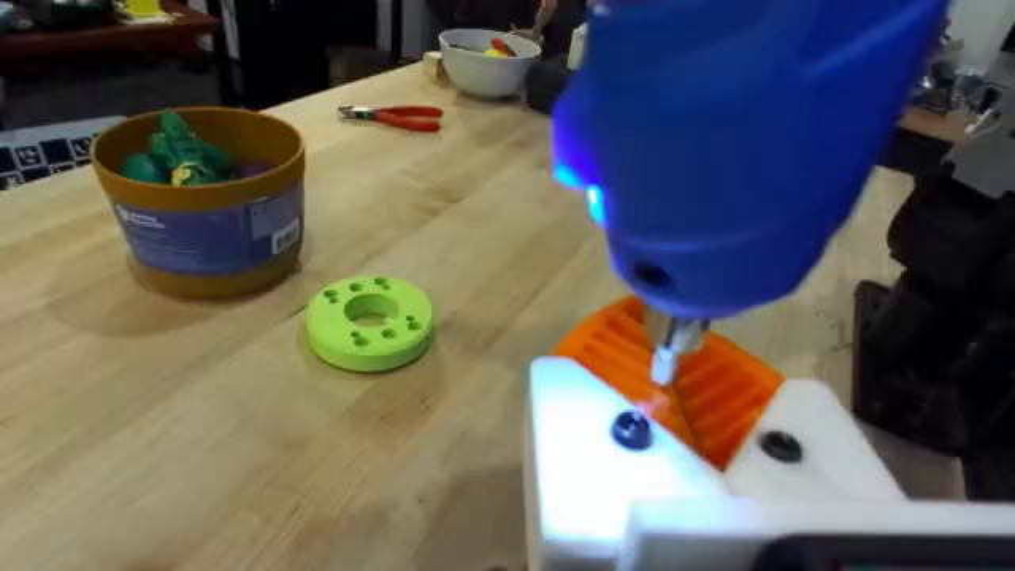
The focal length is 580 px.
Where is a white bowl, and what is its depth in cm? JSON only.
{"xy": [484, 62], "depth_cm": 80.2}
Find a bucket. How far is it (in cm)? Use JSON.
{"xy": [203, 203], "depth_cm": 36.8}
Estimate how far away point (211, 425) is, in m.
0.337
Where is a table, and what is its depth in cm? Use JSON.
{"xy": [240, 429], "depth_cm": 33.7}
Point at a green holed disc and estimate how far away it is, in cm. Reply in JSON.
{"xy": [368, 322], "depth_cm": 42.0}
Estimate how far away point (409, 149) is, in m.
0.687
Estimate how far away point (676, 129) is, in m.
0.074
